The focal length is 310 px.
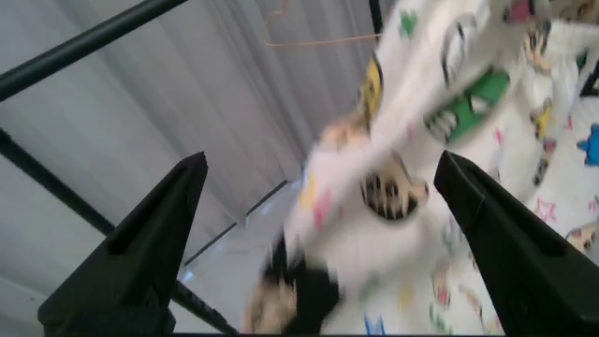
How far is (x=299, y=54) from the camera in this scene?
145.8 centimetres

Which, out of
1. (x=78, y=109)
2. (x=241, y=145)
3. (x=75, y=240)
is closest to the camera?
(x=78, y=109)

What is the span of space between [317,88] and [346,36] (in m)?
0.297

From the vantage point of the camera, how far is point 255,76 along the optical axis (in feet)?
4.526

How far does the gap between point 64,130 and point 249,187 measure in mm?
862

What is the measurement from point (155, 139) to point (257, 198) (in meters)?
0.651

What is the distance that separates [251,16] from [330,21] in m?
0.433

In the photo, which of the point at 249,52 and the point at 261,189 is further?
the point at 261,189

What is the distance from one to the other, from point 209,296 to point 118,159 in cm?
73.0

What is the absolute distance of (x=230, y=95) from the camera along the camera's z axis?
4.564 feet

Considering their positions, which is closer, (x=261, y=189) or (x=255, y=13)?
(x=255, y=13)

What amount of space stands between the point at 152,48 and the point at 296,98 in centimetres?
67.9

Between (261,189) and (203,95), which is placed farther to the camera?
(261,189)

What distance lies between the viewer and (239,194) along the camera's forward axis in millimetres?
1643

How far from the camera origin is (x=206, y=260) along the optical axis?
158.3cm

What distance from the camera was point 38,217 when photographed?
1.130 m

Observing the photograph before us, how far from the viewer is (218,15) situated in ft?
3.885

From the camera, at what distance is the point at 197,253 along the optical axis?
1.610m

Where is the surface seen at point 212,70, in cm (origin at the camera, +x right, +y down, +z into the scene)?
(-36.2, -42.0, 128.9)

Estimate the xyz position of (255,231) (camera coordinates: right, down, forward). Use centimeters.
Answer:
(-22.2, 33.0, 160.8)

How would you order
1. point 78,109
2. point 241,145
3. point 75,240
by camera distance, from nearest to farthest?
point 78,109 < point 75,240 < point 241,145

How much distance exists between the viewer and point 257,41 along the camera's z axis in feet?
4.298

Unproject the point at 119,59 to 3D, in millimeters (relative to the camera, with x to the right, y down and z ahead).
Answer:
(-639, -393, 1075)
